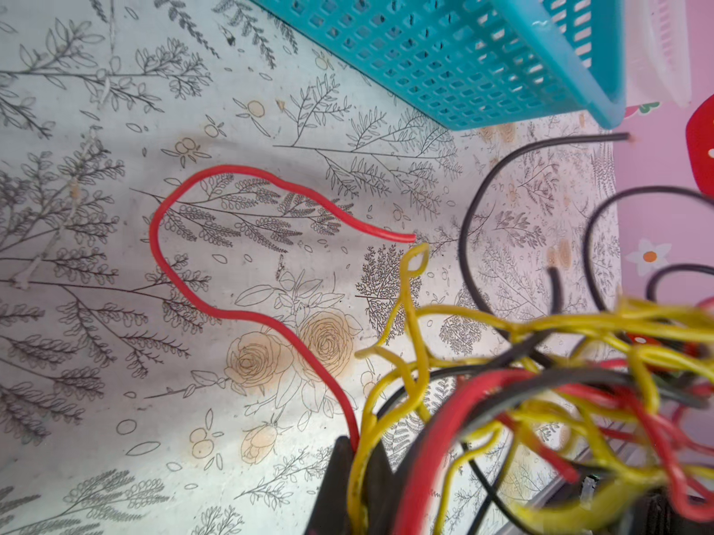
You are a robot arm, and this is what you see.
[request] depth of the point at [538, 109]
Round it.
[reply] 8 in
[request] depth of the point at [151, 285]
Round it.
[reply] 5 in
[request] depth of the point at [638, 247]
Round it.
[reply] 22 in
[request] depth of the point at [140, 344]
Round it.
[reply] 5 in
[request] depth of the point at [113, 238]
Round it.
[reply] 5 in
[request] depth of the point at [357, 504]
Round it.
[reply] 3 in
